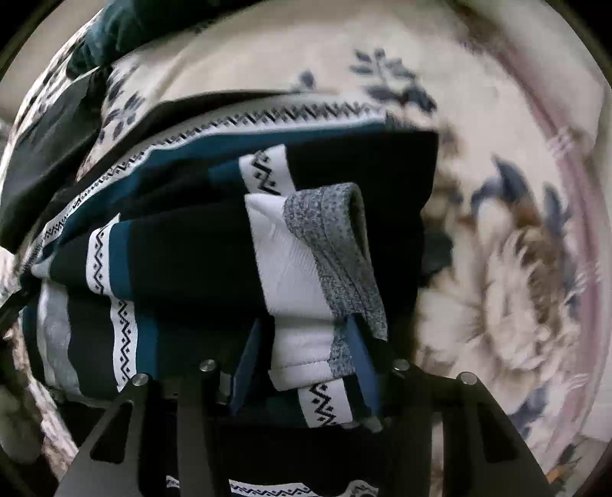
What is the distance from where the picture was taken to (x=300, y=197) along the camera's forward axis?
9.9 cm

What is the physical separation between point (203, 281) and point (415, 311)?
0.414ft

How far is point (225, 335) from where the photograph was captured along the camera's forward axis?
114 millimetres

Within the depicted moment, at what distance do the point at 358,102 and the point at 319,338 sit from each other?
0.522ft

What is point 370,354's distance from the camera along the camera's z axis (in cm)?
8.1

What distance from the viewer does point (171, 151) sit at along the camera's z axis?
13.5 centimetres

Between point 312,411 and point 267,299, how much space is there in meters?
0.064

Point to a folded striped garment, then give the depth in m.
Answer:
[191,229], 0.109 m

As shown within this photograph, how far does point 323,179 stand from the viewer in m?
0.108

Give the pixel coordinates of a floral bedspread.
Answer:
(516, 287)

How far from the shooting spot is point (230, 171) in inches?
4.45

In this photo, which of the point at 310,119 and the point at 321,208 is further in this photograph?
the point at 310,119

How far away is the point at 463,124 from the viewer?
13.8 centimetres

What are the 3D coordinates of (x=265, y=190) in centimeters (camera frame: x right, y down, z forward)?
(-1.8, -3.4, 11.3)

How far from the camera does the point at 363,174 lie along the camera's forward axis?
10.5 centimetres

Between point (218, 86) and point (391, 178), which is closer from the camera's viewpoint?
point (391, 178)

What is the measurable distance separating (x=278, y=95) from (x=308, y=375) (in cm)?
17.3

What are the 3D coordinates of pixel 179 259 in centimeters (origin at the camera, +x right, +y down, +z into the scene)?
(-6.2, 0.0, 10.9)
